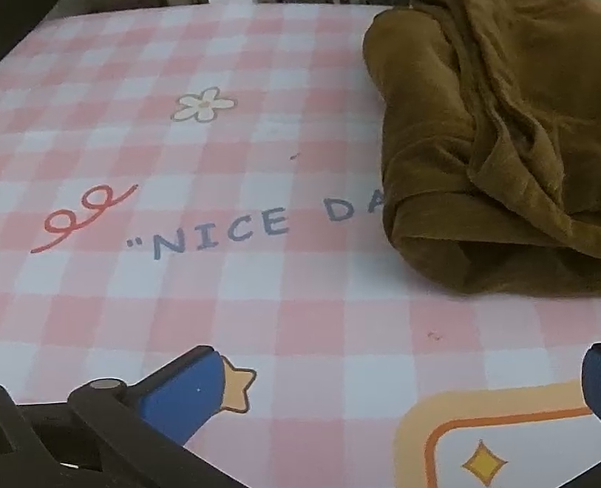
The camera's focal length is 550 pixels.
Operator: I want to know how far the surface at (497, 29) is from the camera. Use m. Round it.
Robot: 0.26 metres.
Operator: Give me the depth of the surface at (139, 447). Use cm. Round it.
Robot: It's 8 centimetres away.
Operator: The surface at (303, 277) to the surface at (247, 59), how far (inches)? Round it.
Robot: roughly 8 inches
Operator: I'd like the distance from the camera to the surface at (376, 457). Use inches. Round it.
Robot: 7 inches from the camera.
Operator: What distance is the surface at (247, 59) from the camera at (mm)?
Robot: Maybe 363 millimetres.
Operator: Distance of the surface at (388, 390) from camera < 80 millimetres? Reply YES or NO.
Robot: NO
